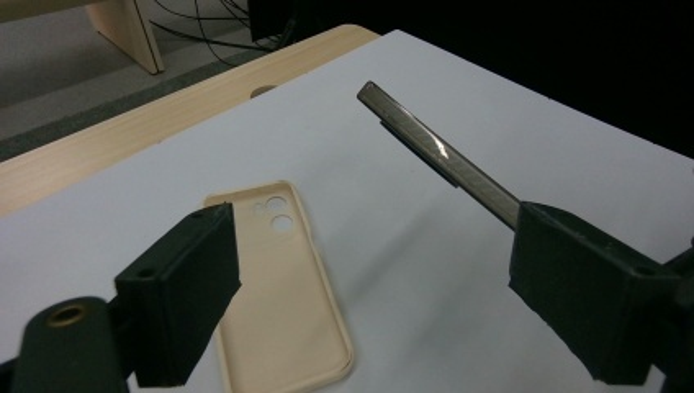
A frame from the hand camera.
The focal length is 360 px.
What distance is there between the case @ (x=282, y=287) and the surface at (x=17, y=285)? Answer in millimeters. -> About 181 millimeters apart.
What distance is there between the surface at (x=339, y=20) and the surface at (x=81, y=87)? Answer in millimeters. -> About 1134 millimeters apart.
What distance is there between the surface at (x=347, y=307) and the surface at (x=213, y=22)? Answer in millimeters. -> About 2114 millimeters apart.
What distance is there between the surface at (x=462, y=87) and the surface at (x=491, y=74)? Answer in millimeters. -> About 60 millimeters apart.
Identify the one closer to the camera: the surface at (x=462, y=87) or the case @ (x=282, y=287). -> the case @ (x=282, y=287)
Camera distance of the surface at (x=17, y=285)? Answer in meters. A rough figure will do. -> 0.24 meters or so.
